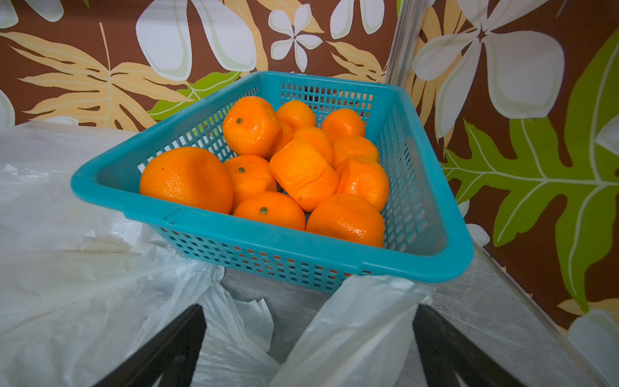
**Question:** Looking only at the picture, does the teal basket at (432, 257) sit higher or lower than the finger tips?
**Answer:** The teal basket at (432, 257) is higher in the picture.

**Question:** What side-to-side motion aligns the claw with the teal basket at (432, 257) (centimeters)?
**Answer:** With respect to the gripper tips, the lateral displacement of the teal basket at (432, 257) is 6.4 centimeters right.

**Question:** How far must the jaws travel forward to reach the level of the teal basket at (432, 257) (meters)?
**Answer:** Looking down the gripper's axis, the fingertips are behind the teal basket at (432, 257) by 0.026 meters.

